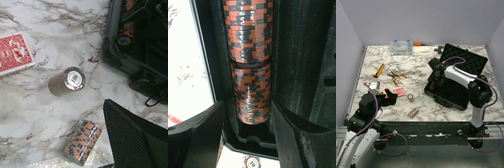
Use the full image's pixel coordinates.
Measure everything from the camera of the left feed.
Input: depth of the red-backed deck seen at (2,55)
Report lengths in m. Round it.
Output: 0.31 meters
Input: Can you tell how far the point at (131,65) is from the camera? Report lengths in m. Round it.
Output: 0.41 meters
Input: I want to know how far the point at (154,148) is from the camera. Report lengths in m. Round it.
Output: 0.08 meters
Input: is the camera less than 0.5 meters away from the point at (71,153)
True or false?
Output: true
Input: How far back from the lens is the upright chip roll seen at (67,81)? Report lengths in m. Round it.
Output: 0.31 meters
